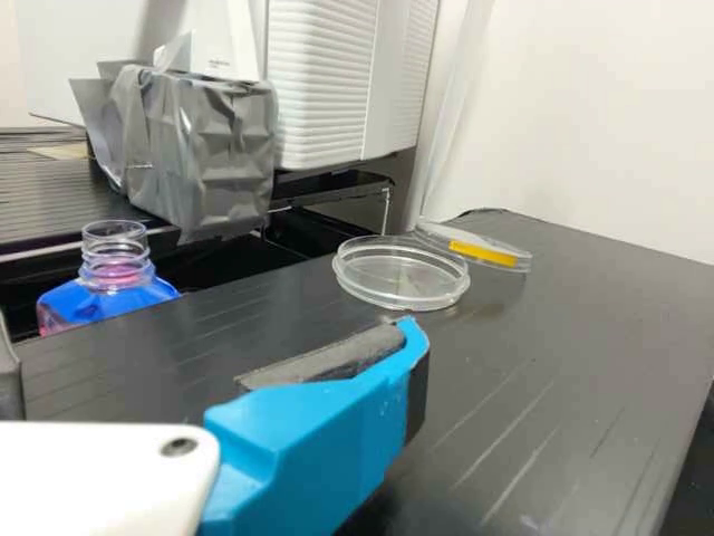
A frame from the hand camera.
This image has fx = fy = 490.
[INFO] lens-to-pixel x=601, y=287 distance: 14.6 inches.
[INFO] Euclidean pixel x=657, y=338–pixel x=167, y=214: 14.2 inches.
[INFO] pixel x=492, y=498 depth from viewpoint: 6.7 inches.
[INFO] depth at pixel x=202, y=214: 15.5 inches.
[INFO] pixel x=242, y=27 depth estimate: 14.7 inches.
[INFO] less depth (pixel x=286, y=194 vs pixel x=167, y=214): Pixel x=167, y=214.
